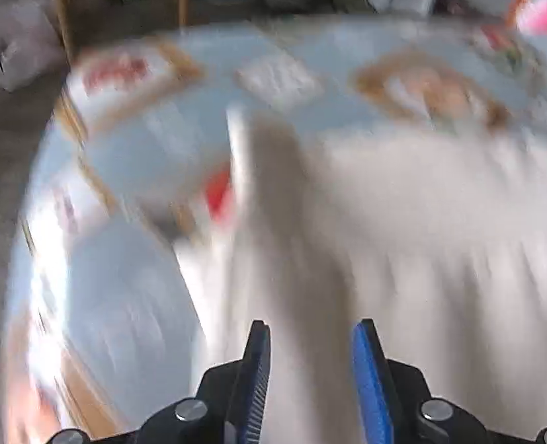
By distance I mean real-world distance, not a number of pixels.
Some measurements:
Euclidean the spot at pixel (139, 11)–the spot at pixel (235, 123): 141.5 cm
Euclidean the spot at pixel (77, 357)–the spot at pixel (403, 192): 20.4 cm
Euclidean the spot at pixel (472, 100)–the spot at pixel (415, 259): 23.4 cm
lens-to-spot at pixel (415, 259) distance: 20.6 cm
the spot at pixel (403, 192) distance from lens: 23.0 cm
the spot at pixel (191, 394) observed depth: 17.8 cm
